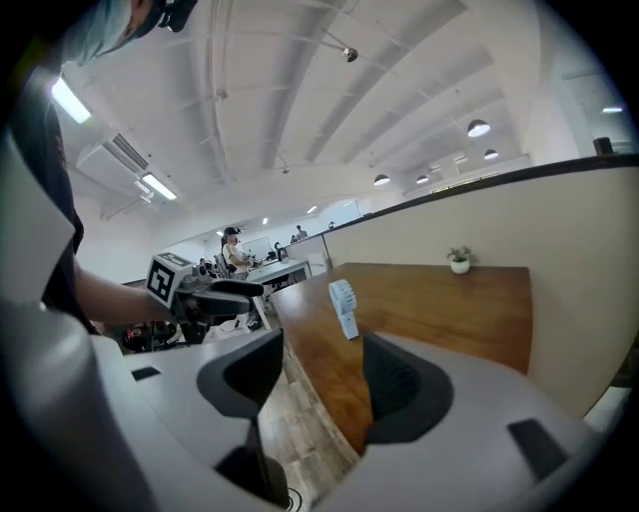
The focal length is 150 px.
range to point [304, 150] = 368.5 centimetres.
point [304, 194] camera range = 440.9 centimetres.
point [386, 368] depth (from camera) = 6.9 centimetres.
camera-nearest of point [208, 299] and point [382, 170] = Point [208, 299].
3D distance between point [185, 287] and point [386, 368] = 27.9 centimetres.
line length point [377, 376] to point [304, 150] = 473.2 centimetres.
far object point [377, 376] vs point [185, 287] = Point [185, 287].
